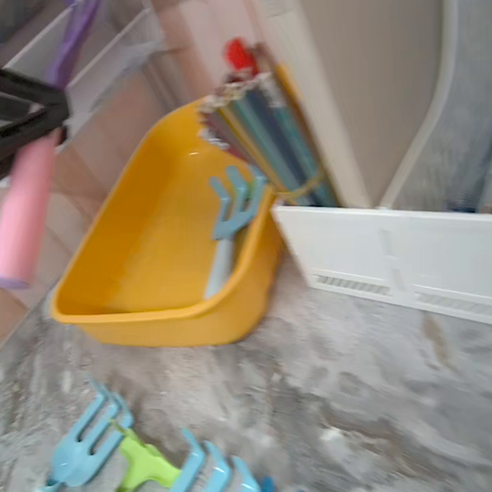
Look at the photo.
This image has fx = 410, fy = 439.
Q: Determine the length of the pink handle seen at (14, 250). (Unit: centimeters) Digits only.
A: 8.3
